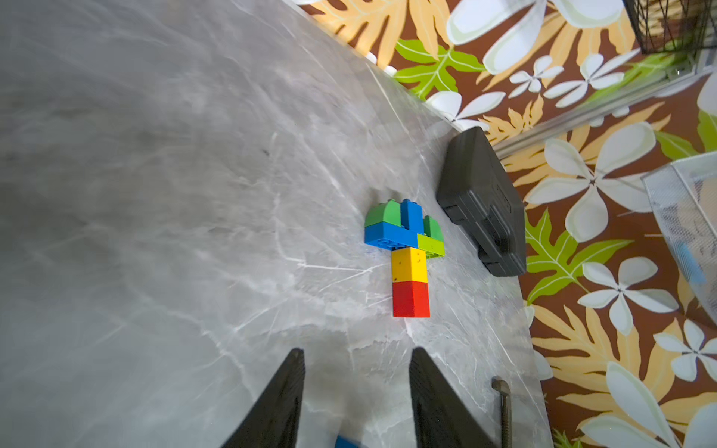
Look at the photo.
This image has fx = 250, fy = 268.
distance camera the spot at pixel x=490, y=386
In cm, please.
42.4
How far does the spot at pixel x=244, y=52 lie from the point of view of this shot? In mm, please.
251
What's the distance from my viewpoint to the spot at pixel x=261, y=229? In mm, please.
221
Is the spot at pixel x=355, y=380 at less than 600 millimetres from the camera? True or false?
true
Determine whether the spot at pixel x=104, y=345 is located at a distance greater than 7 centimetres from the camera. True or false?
true
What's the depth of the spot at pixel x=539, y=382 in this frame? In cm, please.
57.4
